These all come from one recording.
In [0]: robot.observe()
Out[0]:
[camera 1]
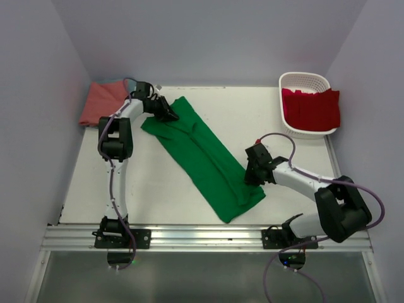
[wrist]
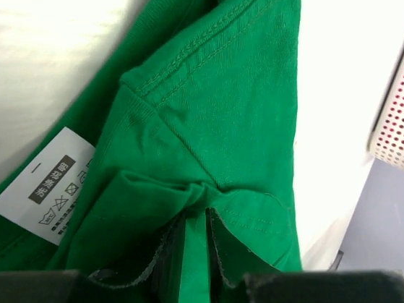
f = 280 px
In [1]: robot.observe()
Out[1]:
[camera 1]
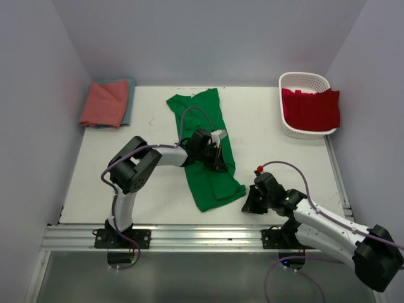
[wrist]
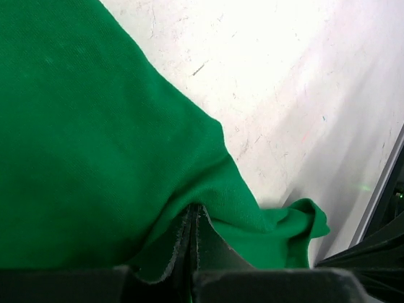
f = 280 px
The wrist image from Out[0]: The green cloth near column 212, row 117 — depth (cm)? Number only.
14
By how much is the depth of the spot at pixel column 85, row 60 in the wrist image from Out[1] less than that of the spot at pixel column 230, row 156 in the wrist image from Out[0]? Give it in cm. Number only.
5
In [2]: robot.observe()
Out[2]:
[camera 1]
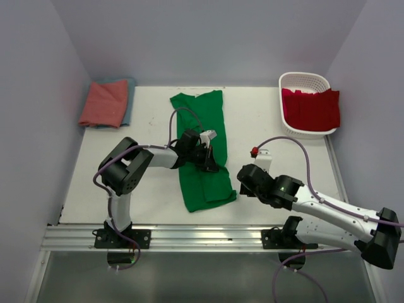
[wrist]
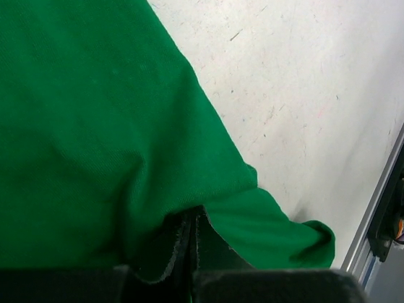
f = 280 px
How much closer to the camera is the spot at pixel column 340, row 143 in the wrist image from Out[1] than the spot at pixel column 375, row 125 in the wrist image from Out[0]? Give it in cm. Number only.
25
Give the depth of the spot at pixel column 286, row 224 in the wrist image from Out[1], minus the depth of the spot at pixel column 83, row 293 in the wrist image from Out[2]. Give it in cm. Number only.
16
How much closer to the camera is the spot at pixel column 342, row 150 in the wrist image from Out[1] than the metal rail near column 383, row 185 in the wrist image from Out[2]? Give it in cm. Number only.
9
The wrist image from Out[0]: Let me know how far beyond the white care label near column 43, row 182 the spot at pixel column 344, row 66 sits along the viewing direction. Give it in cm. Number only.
18
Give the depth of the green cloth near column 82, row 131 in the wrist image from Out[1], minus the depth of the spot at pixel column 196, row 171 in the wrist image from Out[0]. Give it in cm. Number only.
-3
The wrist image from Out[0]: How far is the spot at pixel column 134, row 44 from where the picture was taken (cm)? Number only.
10
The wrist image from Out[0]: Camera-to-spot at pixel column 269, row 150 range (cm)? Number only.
20
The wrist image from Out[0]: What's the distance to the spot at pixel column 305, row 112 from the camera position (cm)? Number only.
24
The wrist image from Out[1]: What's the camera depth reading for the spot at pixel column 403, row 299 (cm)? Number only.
22
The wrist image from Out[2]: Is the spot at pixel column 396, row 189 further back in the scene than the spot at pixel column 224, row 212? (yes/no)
yes
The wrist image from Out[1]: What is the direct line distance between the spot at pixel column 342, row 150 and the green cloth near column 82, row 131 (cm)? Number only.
25
